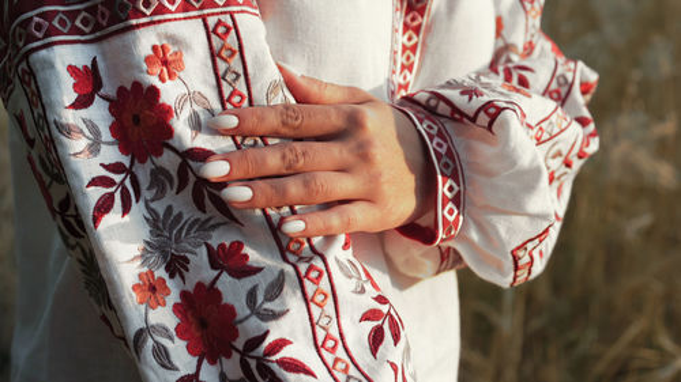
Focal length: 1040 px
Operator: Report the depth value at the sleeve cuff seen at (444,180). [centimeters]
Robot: 64.0 centimeters.
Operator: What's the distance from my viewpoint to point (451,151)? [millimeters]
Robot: 651 millimeters.
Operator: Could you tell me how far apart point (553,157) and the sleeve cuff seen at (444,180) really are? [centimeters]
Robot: 9.8 centimeters.
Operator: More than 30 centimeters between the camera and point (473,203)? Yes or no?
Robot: Yes.
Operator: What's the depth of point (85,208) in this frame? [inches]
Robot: 21.8 inches.
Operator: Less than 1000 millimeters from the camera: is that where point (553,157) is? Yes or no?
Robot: Yes.
